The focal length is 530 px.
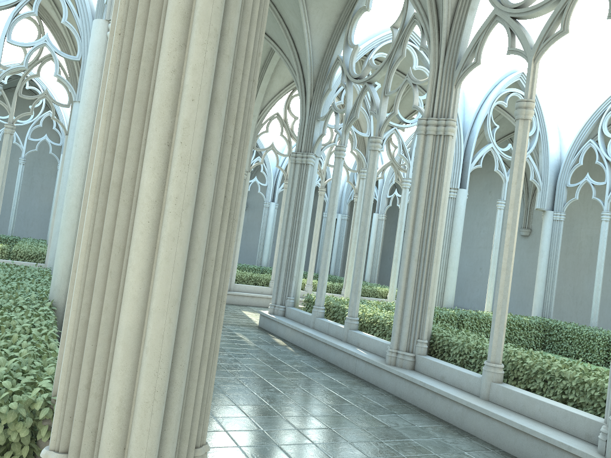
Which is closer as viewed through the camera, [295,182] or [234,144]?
[234,144]

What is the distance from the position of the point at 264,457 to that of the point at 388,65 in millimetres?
7272

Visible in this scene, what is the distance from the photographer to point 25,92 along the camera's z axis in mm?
24882

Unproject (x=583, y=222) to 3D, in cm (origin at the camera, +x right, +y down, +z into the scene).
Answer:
(1032, -23, 1962)

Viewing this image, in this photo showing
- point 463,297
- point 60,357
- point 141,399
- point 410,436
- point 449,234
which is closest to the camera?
point 141,399

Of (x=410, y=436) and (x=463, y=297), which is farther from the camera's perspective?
(x=463, y=297)

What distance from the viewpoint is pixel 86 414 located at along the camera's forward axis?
2.27 m

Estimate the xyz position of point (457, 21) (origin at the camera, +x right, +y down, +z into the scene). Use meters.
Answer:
(2.28, -3.10, 7.92)

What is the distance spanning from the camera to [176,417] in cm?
236

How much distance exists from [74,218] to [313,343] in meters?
5.32

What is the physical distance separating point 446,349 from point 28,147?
77.6 ft

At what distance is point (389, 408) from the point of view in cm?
675

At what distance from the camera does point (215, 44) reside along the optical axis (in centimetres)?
231

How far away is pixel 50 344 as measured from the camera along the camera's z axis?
12.3 feet

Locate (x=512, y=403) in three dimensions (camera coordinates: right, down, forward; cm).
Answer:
(236, 199, 604)

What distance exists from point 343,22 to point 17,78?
58.6 ft

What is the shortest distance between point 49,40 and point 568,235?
18.4 meters

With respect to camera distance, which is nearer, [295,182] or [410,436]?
[410,436]

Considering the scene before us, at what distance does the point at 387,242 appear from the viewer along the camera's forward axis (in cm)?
3058

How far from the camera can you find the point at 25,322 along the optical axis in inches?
180

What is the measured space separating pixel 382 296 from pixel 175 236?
17554mm

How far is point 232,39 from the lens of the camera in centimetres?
244

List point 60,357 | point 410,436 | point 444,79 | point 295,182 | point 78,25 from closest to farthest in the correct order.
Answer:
point 60,357 < point 410,436 < point 444,79 < point 78,25 < point 295,182
